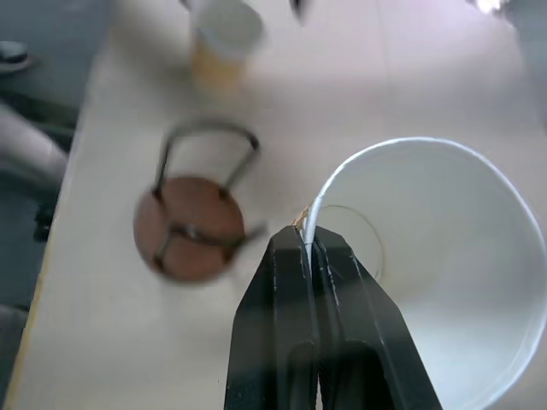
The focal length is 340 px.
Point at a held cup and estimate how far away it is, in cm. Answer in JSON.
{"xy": [426, 272], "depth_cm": 13.5}
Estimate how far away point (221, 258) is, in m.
0.322
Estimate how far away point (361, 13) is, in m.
0.547
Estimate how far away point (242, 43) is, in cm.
32.1
